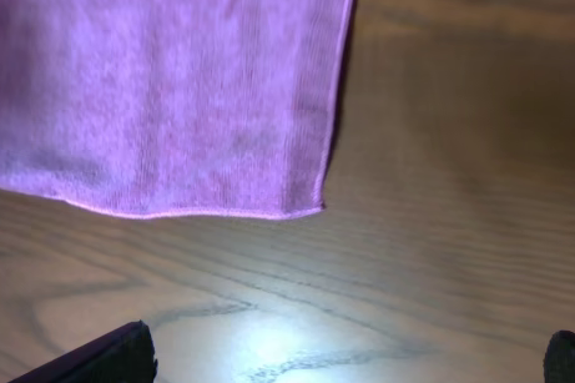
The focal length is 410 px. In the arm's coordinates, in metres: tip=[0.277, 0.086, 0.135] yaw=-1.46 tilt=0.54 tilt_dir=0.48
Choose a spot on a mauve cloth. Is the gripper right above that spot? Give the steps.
Mauve cloth: at (144, 97)
Where the gripper would land: (400, 290)
Error right in the image ≈ -0.173 m
Error up in the image ≈ 0.125 m
Image right, in the arm's axes = (cos(yaw), sin(yaw)) = (cos(-1.46), sin(-1.46)) = (0.111, -0.994)
Image up, in the arm's axes = (-sin(yaw), cos(yaw)) = (0.994, 0.111)
Move = error right × image right + error up × image up = -0.173 × (0.111, -0.994) + 0.125 × (0.994, 0.111) = (0.105, 0.186) m
Target = tip + move = (0.277, 0.086) + (0.105, 0.186) = (0.382, 0.272) m
Length of the move = √(0.105² + 0.186²) = 0.214 m
Lined up (within 0.02 m)? 0.214 ≥ 0.02, so no
